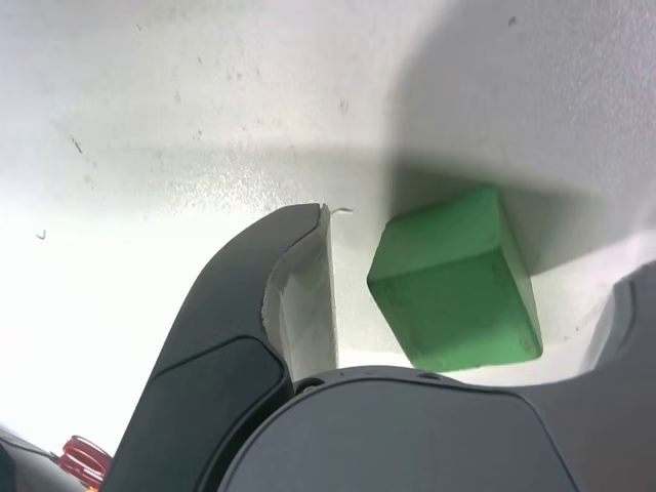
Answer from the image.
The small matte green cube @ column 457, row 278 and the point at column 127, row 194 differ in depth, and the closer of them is the small matte green cube @ column 457, row 278.
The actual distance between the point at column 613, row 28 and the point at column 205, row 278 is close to 119 millimetres.
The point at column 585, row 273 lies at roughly 138 millimetres from the camera.
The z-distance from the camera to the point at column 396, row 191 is 144 millimetres.
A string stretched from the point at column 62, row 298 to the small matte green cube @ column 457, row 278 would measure 253 millimetres.
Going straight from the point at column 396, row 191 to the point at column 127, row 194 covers 125 millimetres.
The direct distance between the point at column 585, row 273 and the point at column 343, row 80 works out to 106 millimetres.
